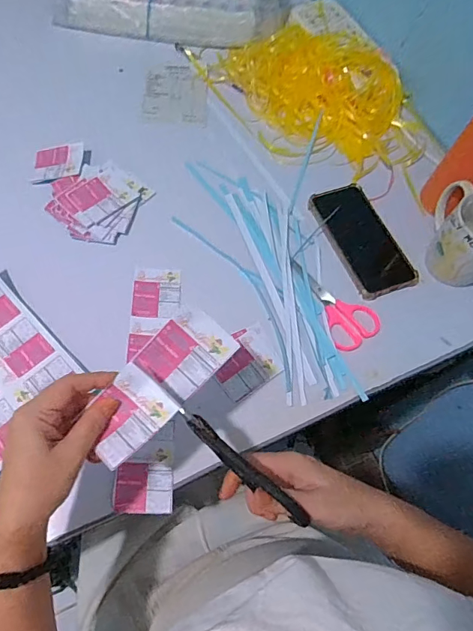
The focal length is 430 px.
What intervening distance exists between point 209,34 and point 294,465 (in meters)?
0.717

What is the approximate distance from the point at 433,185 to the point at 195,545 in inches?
22.79

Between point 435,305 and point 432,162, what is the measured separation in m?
0.228

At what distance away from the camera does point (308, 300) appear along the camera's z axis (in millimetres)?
544

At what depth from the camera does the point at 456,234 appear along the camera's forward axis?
1.756ft

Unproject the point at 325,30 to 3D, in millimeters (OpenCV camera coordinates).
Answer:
(137, -451, 743)

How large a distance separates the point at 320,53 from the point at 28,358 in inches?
25.19

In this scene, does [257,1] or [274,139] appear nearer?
[274,139]

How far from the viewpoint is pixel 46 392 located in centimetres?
31.1

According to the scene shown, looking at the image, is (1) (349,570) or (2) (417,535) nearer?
(1) (349,570)

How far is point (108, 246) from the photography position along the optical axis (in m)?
0.551

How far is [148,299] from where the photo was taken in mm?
522

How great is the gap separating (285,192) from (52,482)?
1.597 ft

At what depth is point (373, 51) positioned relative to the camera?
715mm

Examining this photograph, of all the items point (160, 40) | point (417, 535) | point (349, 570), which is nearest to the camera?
point (349, 570)

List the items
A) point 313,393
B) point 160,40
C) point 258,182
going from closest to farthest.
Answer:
point 313,393 → point 258,182 → point 160,40

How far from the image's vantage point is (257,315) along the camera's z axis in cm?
52.8

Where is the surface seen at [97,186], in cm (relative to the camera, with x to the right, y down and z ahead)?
(-18.8, -17.0, 57.2)

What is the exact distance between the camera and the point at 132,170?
618mm

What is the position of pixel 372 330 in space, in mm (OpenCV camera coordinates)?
(161, 21, 531)

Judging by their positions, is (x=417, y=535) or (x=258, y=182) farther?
(x=258, y=182)

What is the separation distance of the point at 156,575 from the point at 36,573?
236mm

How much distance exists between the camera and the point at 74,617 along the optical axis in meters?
0.479
